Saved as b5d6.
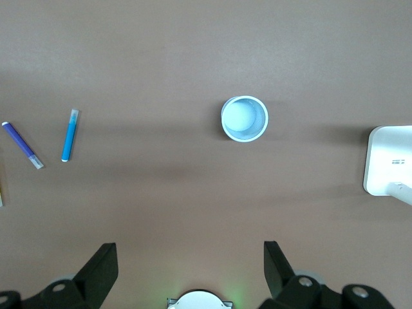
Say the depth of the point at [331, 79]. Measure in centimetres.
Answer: Estimated at 55.0 cm.
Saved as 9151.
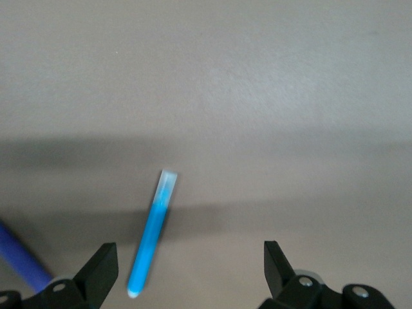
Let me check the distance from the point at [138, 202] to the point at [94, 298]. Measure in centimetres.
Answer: About 13.5 cm, straight-line.
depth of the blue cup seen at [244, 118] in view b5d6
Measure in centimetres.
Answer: 57.0 cm.
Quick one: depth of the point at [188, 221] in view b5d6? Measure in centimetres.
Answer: About 64.6 cm.
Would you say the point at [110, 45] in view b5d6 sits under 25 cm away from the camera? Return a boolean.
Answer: False
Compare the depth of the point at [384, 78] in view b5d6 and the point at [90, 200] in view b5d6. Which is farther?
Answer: The point at [90, 200] in view b5d6 is farther.
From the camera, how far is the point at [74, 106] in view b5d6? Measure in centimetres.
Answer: 58.3 cm, roughly.
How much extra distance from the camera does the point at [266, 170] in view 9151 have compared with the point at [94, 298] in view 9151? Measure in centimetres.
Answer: 14.3 cm more distance.
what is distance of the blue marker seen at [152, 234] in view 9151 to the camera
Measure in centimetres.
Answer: It's about 24.7 cm away.
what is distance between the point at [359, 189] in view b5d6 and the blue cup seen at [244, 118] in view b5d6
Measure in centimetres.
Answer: Just about 33.8 cm.
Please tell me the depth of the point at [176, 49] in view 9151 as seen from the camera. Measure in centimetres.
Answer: That's 23.5 cm.
